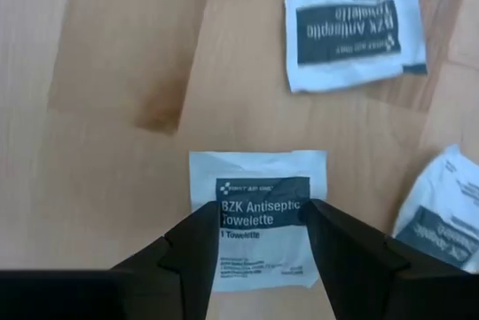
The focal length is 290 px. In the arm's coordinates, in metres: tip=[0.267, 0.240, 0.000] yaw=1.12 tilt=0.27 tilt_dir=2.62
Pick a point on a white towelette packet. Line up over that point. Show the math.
White towelette packet: at (258, 220)
Spot straight below the gripper: (262, 210)
Gap right in the image ≈ -0.002 m
Gap up in the image ≈ -0.003 m
Image right, in the arm's axes = (cos(yaw), sin(yaw)) = (cos(1.12), sin(1.12)) = (0.436, 0.900)
Image up, in the arm's axes = (-sin(yaw), cos(yaw)) = (-0.900, 0.436)
Move = gap right × image right + gap up × image up = -0.002 × (0.436, 0.900) + (-0.003) × (-0.900, 0.436) = (0.002, -0.003) m
Goal = tip + move = (0.267, 0.240) + (0.002, -0.003) = (0.269, 0.237) m
Distance to move = √(0.002² + (-0.003)²) = 0.004 m
Lined up to begin with (within 0.02 m)? 0.004 < 0.02, so yes
